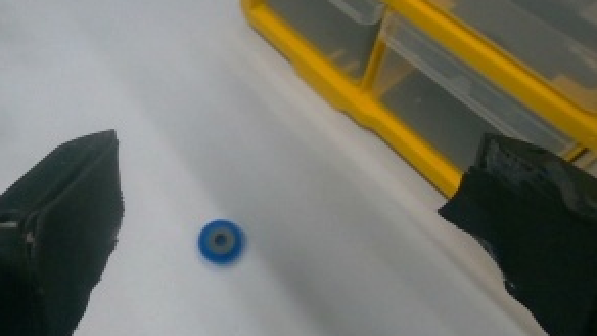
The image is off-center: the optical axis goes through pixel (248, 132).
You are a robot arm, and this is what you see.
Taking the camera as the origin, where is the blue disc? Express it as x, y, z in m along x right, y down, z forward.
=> [-0.017, 0.069, 0.289]
